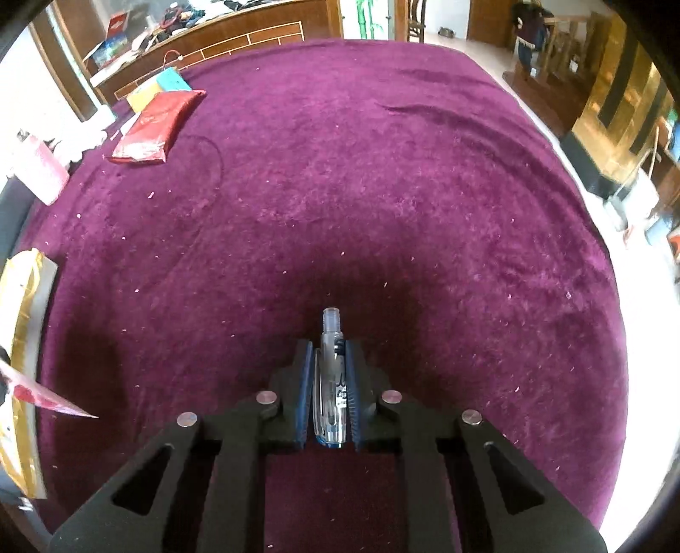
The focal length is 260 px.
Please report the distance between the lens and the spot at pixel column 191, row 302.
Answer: 15.0 cm
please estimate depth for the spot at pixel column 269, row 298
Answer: 14.6 cm
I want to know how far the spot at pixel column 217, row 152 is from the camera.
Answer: 21.3 cm
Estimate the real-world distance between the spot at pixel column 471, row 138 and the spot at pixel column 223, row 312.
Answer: 24.6 cm
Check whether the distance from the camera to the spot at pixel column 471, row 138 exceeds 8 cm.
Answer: yes
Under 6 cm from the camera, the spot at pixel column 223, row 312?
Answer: no
